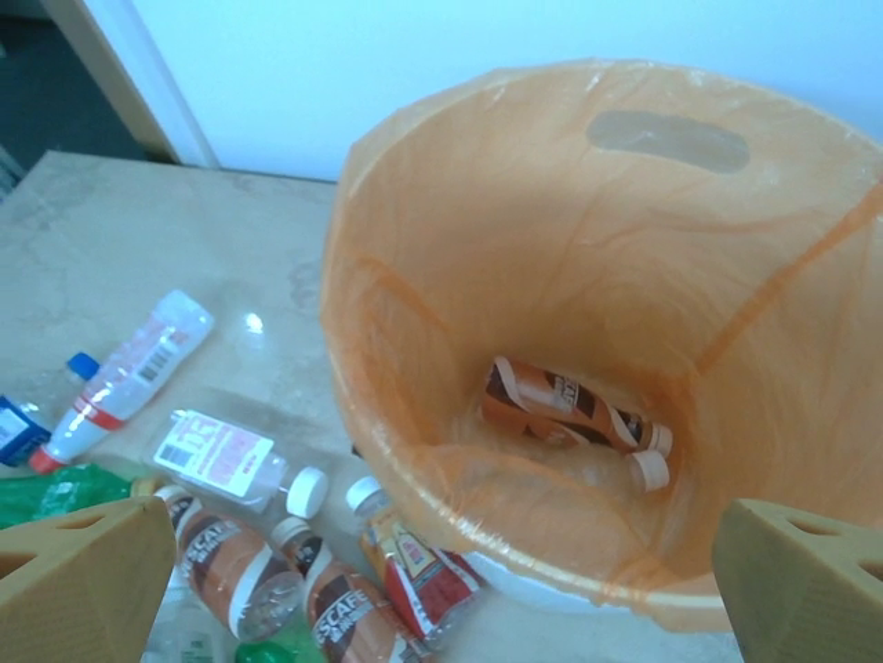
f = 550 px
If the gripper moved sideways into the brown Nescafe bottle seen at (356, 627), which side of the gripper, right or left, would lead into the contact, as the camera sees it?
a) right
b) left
b
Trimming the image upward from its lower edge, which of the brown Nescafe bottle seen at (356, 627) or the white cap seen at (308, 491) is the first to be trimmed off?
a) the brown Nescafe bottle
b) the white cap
a
